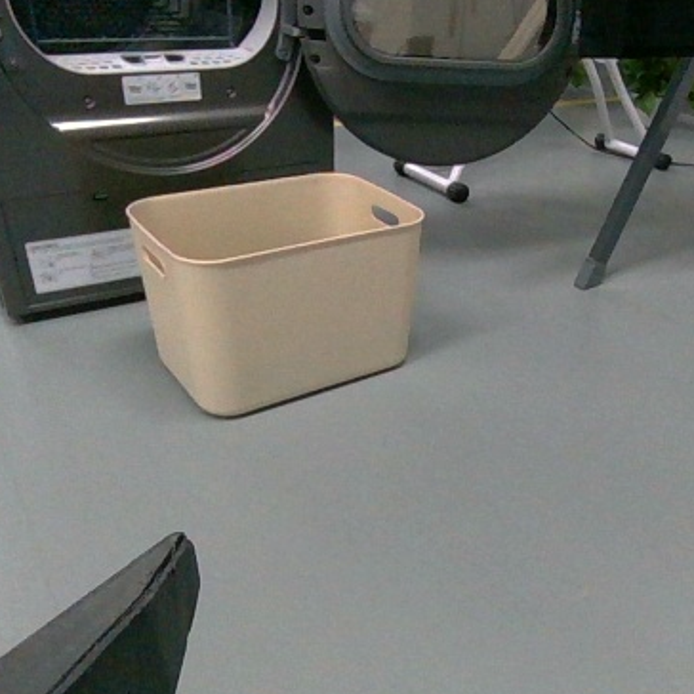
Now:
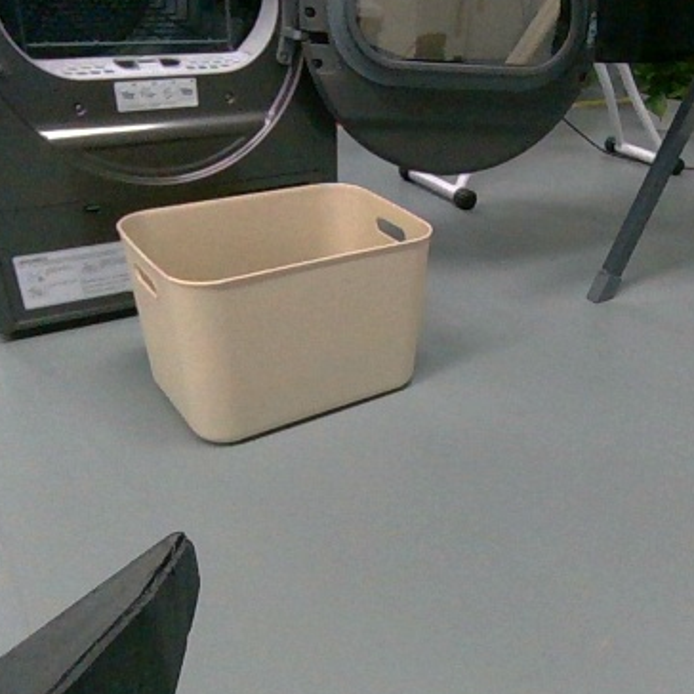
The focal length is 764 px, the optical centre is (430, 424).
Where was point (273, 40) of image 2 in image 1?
[273, 37]
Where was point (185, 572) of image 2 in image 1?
on the gripper
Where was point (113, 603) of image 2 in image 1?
on the gripper
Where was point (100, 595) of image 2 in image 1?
on the gripper
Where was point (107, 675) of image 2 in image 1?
on the gripper
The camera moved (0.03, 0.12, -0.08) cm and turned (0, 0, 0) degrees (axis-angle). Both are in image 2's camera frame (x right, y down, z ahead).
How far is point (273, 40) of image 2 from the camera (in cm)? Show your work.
In image 1: (273, 37)
Lens distortion: small
With the camera's turn undone = (273, 37) rotated by (0, 0, 0) degrees = (273, 37)
Parallax in y = 37 - 40 = -3 px, too small to triangulate
Depth by eye ≈ 116.7 cm
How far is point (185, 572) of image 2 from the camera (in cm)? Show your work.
In image 1: it moves with the camera, so can't triangulate
Depth by eye ≈ 9.8 cm
